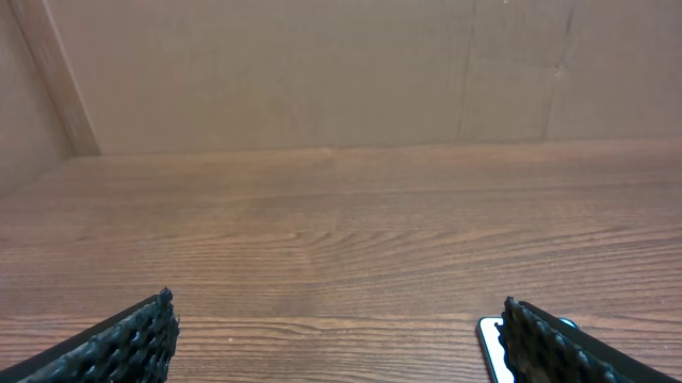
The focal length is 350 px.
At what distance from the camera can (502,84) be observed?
562mm

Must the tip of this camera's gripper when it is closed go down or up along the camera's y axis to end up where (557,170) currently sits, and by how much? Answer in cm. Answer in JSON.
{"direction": "up", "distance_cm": 6.5}

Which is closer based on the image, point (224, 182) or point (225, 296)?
point (225, 296)

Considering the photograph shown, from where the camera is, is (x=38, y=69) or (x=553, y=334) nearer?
(x=553, y=334)

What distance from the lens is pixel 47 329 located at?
0.307 m

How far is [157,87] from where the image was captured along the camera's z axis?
0.585 metres

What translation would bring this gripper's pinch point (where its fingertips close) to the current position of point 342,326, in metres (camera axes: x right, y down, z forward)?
(0.001, 0.080, 0.198)

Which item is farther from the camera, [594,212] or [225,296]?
[594,212]

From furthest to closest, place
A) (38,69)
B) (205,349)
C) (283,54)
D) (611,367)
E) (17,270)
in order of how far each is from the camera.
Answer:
(38,69) → (283,54) → (17,270) → (205,349) → (611,367)

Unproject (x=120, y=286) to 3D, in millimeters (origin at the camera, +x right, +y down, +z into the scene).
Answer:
(-225, 96, 348)

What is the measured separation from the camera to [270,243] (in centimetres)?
39.6

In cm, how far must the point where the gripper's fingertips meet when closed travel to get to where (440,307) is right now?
23.5

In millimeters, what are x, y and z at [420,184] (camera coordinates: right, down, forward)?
(111, -11, 492)

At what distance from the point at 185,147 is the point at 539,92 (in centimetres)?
62.1

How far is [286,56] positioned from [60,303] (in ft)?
1.423

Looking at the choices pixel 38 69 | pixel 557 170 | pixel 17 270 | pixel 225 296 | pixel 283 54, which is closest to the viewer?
pixel 225 296

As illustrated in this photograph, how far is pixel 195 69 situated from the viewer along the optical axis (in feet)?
1.863

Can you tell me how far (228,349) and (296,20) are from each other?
1.521 feet

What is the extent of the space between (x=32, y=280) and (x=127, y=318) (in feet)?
1.343

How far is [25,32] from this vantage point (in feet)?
1.830

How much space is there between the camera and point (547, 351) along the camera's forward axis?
7.6 cm

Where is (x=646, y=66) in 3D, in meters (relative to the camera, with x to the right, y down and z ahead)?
(0.480, -0.199, 0.541)

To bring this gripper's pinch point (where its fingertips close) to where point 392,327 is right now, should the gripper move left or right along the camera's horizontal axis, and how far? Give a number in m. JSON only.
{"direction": "right", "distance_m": 0.043}

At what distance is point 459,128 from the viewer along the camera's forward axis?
59.9 centimetres

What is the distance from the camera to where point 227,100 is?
1.935ft

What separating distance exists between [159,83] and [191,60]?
7.4 centimetres

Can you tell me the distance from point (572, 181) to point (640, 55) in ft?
0.836
